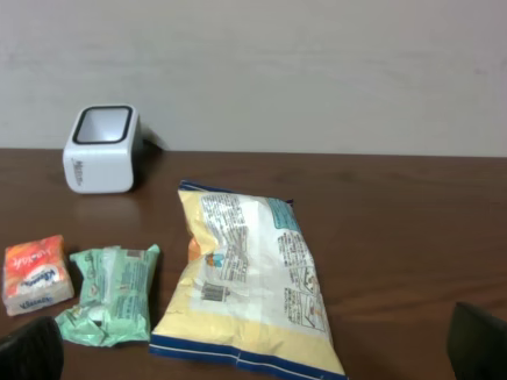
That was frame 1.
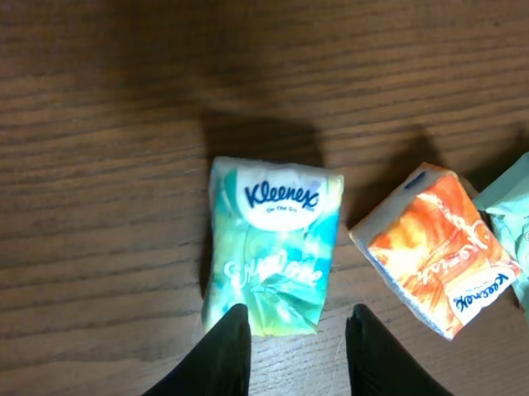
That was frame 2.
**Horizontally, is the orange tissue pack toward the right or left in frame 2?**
right

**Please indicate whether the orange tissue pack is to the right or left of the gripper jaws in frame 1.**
left

